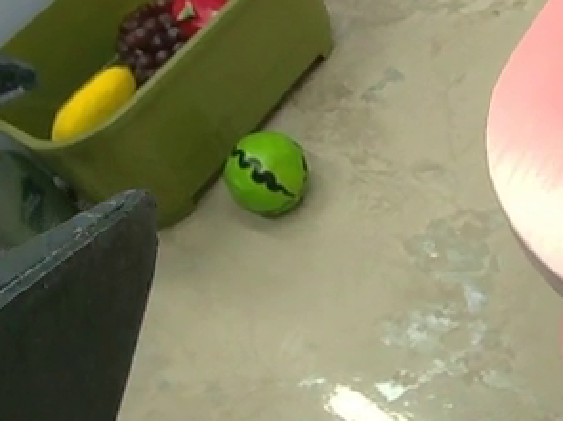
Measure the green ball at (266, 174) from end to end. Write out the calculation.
Actual span ≈ 8.1 cm
Edge pixels: (254, 212), (280, 133)
Span in pixels = √((280 - 254)² + (212 - 133)²) = 83 px
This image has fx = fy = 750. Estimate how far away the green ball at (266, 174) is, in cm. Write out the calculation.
Distance = focal length · actual span / span in pixels = 750 · 8.1 / 83 = 73.2 cm
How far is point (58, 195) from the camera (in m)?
0.81
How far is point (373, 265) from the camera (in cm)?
68.3
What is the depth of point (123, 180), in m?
0.73
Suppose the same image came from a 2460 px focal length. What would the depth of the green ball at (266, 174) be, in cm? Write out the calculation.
Distance = focal length · actual span / span in pixels = 2460 · 8.1 / 83 = 240.1 cm
